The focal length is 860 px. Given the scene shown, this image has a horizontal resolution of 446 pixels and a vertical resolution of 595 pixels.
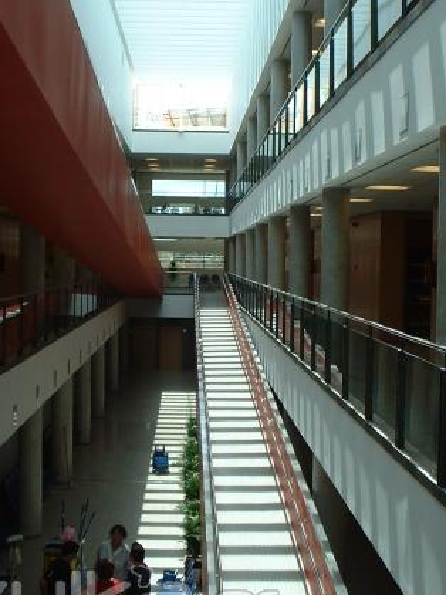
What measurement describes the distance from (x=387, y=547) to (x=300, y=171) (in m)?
7.41

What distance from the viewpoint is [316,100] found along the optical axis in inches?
419

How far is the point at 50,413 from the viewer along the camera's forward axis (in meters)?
22.7

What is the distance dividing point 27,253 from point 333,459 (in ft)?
38.1

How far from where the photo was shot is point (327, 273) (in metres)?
11.1

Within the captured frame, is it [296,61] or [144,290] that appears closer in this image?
[296,61]

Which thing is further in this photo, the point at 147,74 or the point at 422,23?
the point at 147,74

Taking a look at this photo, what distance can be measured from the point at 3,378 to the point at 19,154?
2976 mm

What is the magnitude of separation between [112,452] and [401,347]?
15.4 m

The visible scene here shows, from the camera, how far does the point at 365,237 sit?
1627cm

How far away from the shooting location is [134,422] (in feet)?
78.4

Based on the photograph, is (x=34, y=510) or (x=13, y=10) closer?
(x=13, y=10)

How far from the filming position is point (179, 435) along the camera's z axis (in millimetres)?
22062

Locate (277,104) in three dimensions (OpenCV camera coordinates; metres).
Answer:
(1.15, -4.07, 17.97)

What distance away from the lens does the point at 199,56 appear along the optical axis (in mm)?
32656

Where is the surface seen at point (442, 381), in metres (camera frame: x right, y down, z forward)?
(1.21, 0.46, 4.80)

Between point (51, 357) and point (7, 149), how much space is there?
593 cm

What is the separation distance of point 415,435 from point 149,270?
16.1 meters

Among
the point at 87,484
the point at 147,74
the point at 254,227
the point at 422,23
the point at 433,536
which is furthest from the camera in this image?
the point at 147,74

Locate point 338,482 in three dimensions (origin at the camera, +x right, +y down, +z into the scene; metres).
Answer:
(1.00, 1.60, 7.56)

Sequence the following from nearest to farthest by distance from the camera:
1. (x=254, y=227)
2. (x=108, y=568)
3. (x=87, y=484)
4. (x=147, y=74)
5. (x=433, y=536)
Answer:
(x=433, y=536) < (x=108, y=568) < (x=87, y=484) < (x=254, y=227) < (x=147, y=74)

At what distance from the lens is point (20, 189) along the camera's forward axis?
934 centimetres

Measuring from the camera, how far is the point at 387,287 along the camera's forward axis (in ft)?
49.8
